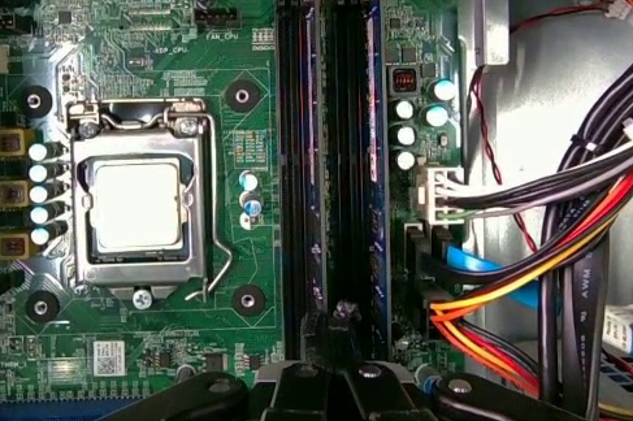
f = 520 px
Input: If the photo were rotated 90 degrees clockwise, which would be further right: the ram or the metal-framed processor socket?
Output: the ram
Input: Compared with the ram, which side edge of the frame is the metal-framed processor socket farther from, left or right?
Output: right
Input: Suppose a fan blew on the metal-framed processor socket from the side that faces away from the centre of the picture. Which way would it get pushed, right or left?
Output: right
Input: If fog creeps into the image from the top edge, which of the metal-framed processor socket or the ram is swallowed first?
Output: the ram
